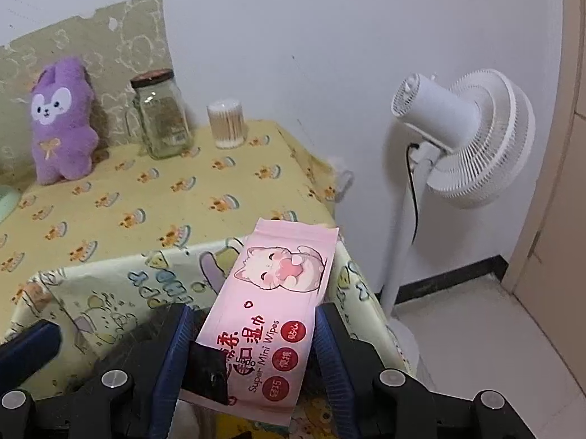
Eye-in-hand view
Q1. Camera-to-white floor fan range, in cm?
A1. 52.4

Q2. would the small container at [157, 96] be more than 4 cm across
Write 1 for yes and 0 for no.
A2. 1

Q3. Which one is closer up, the pink wet wipes pack or the small container at [157, 96]?
A3. pink wet wipes pack

Q4. Guess how far the purple plush bunny is from the lens. (Unit: cm)
A4. 52.2

